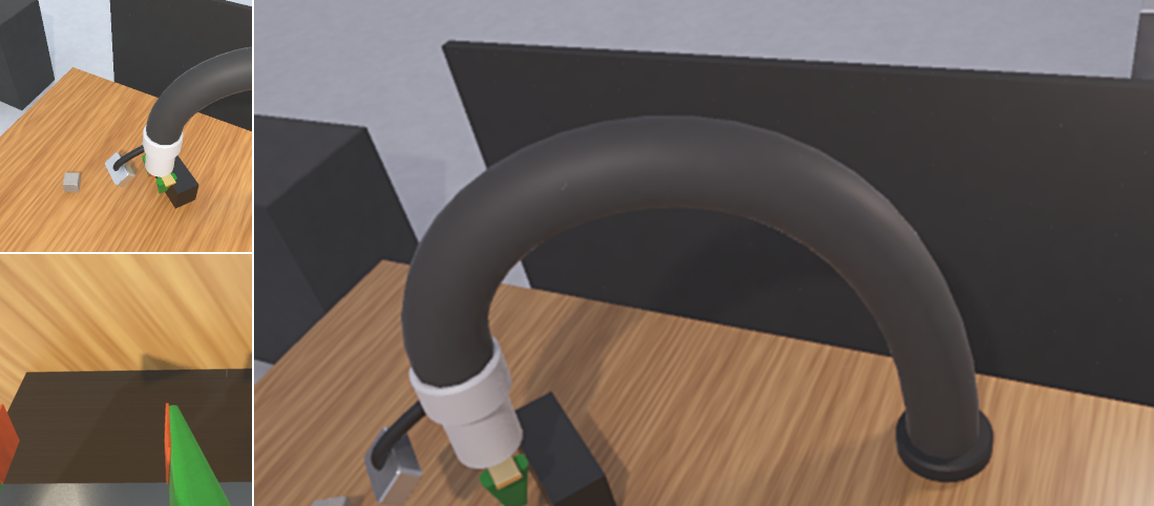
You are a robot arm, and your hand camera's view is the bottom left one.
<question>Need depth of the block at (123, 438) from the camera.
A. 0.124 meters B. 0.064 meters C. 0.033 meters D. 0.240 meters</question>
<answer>A</answer>
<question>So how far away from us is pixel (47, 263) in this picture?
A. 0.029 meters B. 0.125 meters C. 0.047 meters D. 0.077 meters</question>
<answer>B</answer>
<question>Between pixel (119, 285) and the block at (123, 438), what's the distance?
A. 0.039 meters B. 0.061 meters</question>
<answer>B</answer>
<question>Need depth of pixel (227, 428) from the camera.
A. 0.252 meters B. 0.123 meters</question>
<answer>B</answer>
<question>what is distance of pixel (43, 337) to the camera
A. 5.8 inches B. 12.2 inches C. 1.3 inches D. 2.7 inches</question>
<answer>A</answer>
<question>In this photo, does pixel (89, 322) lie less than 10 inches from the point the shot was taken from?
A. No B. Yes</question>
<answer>B</answer>
